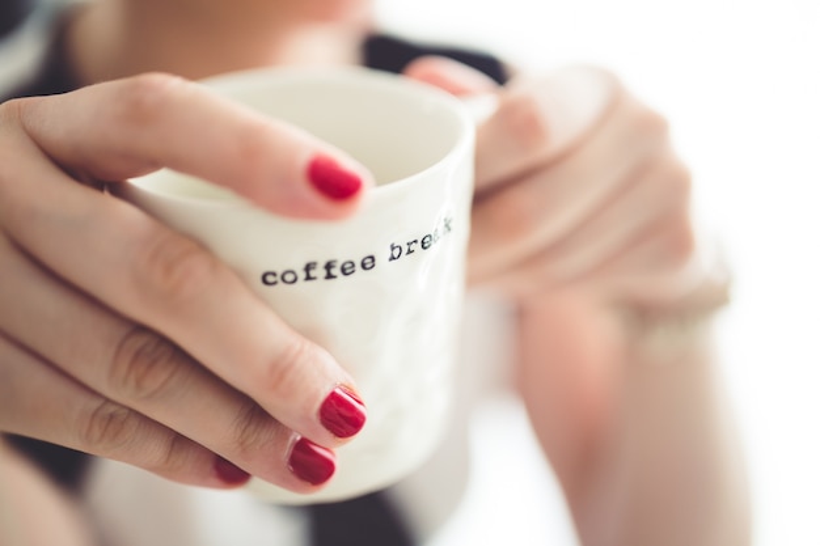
From this vantage point, how far off is the gold bracelet?
A) 390 mm
B) 825 mm
A)

